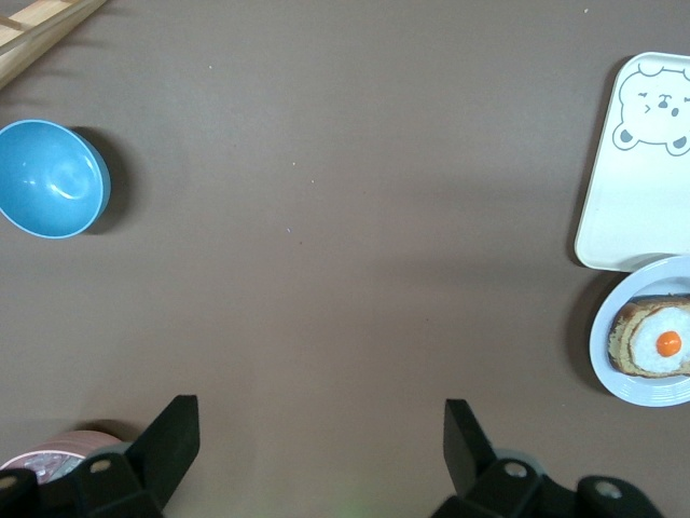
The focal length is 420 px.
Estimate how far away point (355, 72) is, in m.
0.504
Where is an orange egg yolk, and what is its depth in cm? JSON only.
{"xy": [670, 342], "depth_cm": 54.1}
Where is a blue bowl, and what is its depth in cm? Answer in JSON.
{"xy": [54, 175], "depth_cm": 51.5}
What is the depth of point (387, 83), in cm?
50.7
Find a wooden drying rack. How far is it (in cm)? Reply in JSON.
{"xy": [41, 24], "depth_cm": 45.9}
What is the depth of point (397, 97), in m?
0.511
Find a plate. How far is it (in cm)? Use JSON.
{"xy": [636, 210], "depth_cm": 54.7}
